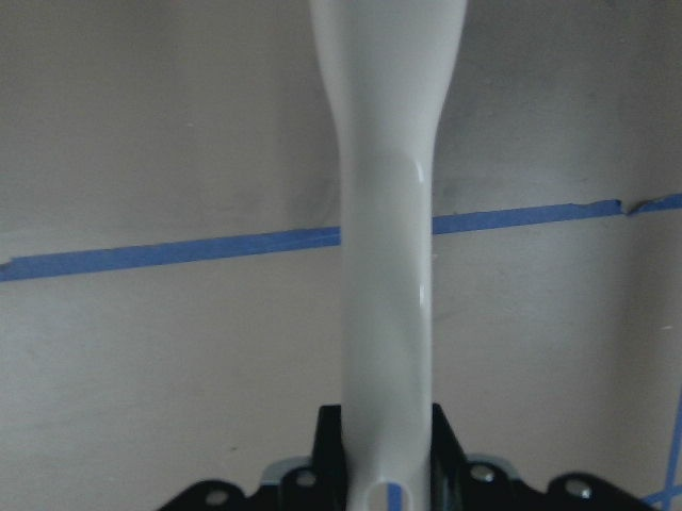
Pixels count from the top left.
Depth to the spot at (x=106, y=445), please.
9.5 inches
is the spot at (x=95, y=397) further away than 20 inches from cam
no
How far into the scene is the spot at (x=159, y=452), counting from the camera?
9.8 inches
